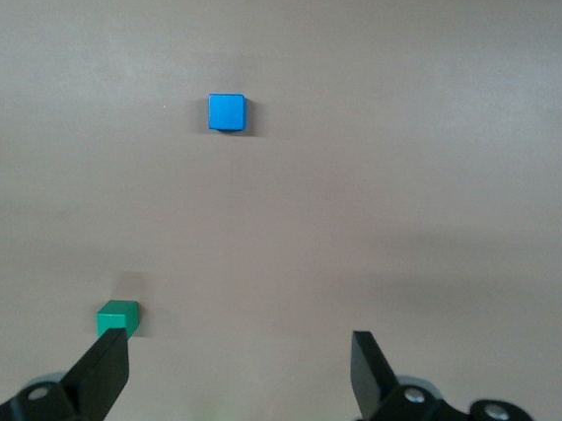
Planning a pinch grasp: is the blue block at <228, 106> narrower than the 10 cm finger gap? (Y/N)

Y

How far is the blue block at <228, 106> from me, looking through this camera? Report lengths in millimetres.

533 mm.

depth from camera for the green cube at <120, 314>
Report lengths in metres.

Its depth is about 0.610 m.

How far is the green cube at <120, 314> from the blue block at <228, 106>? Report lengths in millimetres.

Looks like 369 mm.

